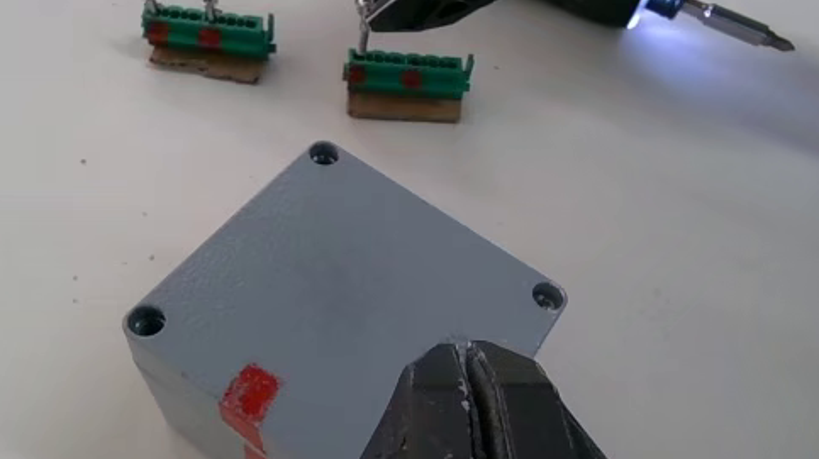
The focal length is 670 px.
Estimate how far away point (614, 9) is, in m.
0.29
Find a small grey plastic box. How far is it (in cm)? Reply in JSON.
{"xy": [272, 344], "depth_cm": 14.4}
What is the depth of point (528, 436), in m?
0.07
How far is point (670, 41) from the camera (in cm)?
31.0
